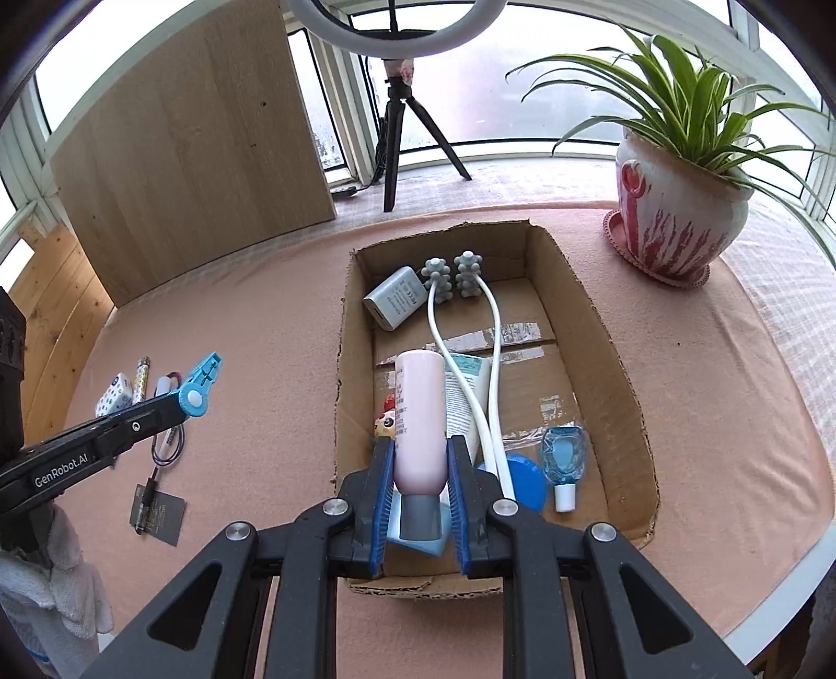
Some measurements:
Which direction, right or left, should a viewer glance to move from the small blue bottle seen at (565,457) over to the white charger in this picture?
Answer: left
To help a person at the camera spot the small blue bottle seen at (565,457), should I tell them it's right or left of the white charger?
Answer: right
Quick one: tapping the clip to move it nearer the pink bottle seen at (419,418). right or left side, as seen in the image?
Answer: left
If a horizontal line swept down the image from its top edge, which would it touch first, the lotion tube or the white charger?
Answer: the white charger
Going left to right through the image, is the clip the first of the lotion tube and the clip you would count?
Answer: yes
